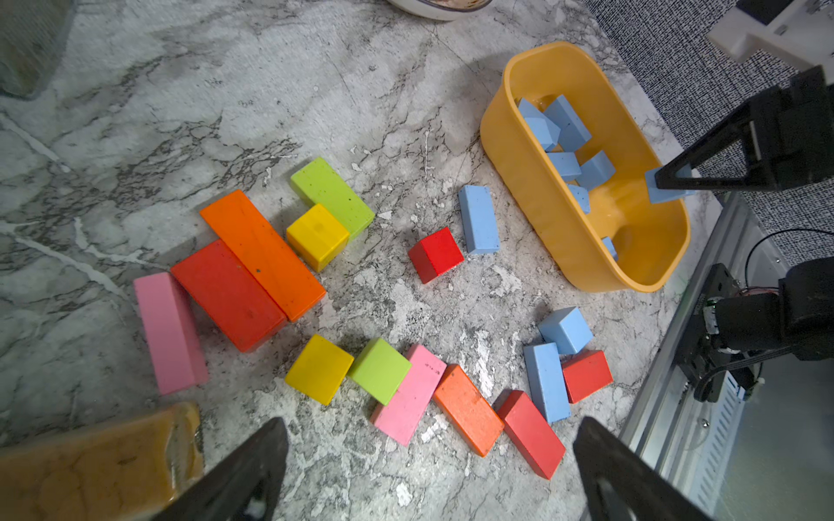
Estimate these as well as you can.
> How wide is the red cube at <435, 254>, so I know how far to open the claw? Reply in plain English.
The width of the red cube at <435, 254> is 3.7 centimetres.
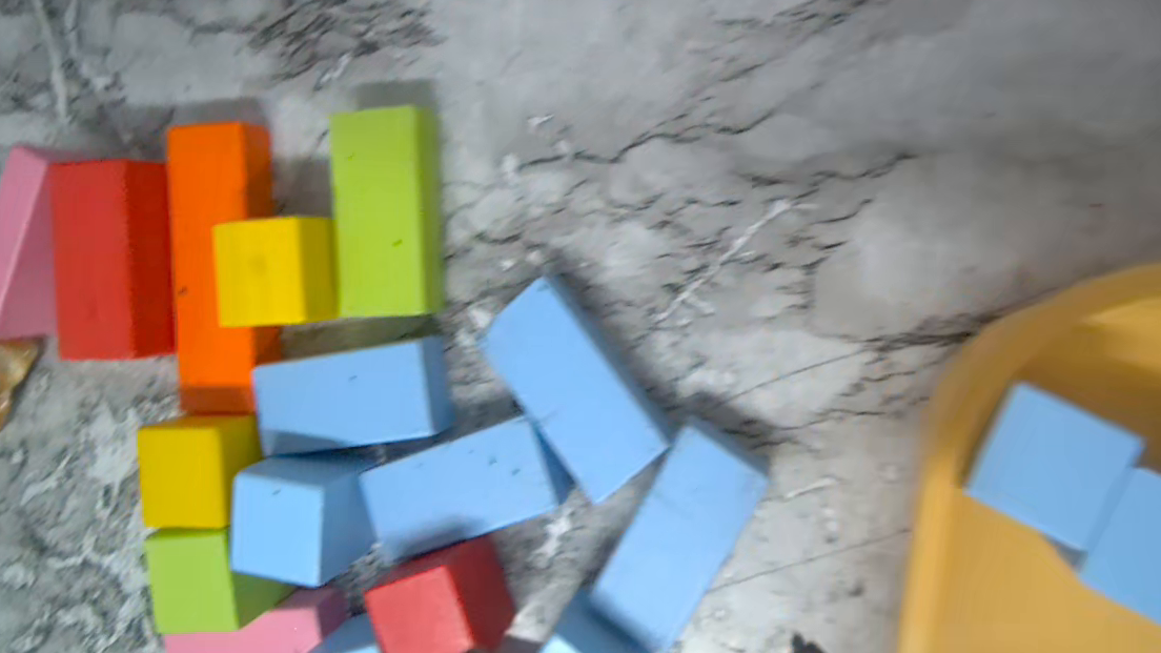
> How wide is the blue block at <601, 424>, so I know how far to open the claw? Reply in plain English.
The width of the blue block at <601, 424> is 3.2 centimetres.
